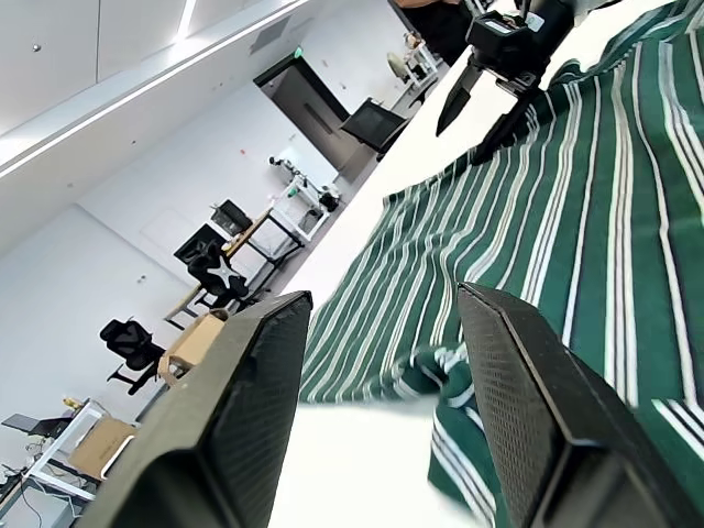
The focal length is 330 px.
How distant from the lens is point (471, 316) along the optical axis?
0.091 m

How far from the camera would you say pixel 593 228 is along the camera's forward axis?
0.655 feet

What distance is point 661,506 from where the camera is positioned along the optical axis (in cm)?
4.2

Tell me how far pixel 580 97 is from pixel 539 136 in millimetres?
50

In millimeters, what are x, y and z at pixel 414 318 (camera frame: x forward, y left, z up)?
(279, -41, -31)

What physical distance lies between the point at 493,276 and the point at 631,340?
100 mm

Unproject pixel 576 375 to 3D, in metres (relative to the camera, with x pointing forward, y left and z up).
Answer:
(0.059, -0.037, -0.017)

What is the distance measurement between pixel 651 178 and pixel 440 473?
0.203 meters

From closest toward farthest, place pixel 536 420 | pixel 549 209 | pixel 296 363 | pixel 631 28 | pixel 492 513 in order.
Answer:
pixel 536 420 → pixel 296 363 → pixel 492 513 → pixel 549 209 → pixel 631 28

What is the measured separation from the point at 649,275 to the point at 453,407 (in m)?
0.110

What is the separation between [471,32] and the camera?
324mm

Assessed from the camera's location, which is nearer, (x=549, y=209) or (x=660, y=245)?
(x=660, y=245)

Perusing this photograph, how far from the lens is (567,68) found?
0.354 metres

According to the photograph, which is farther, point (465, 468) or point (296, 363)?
point (465, 468)

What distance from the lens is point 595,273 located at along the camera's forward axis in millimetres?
176

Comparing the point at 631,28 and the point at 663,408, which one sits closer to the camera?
the point at 663,408

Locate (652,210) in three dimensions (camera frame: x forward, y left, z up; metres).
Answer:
(0.178, -0.154, 0.038)

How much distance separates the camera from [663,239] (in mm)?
162

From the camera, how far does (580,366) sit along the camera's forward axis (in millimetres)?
61

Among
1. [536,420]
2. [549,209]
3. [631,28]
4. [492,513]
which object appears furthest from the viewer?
[631,28]

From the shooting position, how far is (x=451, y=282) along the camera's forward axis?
269mm

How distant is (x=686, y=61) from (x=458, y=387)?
0.303 meters

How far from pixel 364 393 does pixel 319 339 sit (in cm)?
15.5
